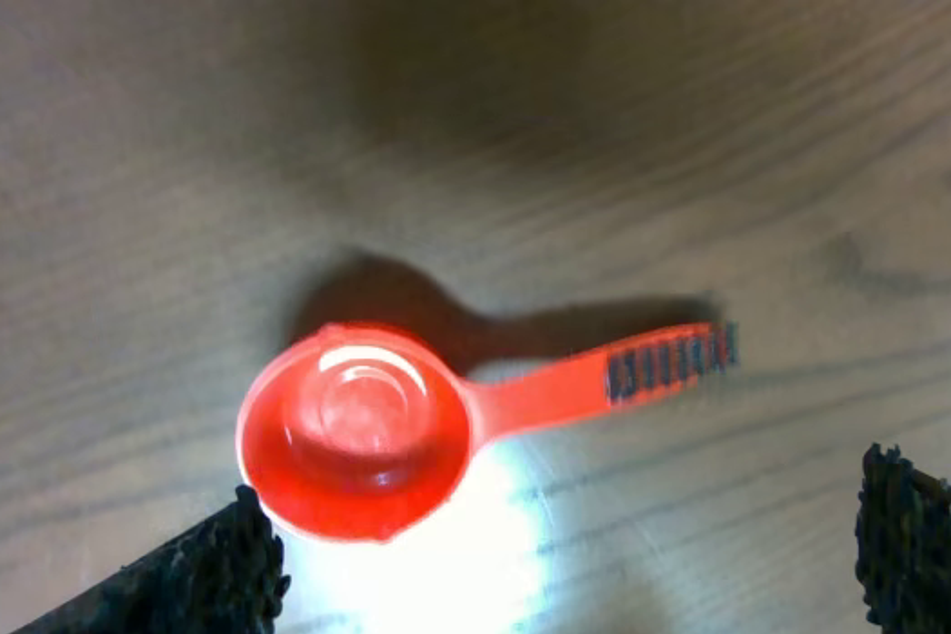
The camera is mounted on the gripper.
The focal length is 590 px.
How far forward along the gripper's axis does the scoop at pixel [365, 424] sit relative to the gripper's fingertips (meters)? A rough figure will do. 0.08
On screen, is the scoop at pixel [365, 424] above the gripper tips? yes
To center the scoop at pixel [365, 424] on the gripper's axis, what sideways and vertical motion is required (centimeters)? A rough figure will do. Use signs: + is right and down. [-6, 4]
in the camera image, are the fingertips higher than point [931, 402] no
